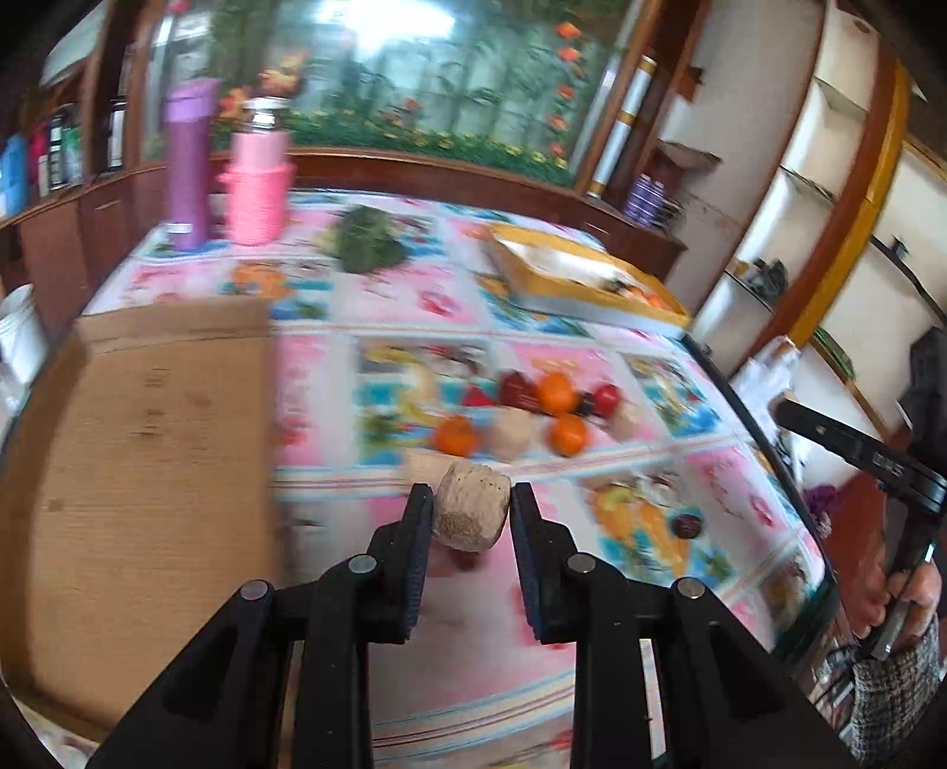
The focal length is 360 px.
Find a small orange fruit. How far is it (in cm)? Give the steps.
Location: (570, 430)
Edge pixels: (568, 413), (568, 456)
Apparent size = 456 − 413 = 43 px
Actual size ≈ 3.1 cm
Distance = focal length × actual size ÷ apparent size = 360 × 3.1 ÷ 43 = 26.0 cm
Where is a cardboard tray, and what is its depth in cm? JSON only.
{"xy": [537, 292], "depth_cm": 38.6}
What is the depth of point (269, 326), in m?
0.264
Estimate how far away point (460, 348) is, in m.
0.324
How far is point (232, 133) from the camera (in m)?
0.785
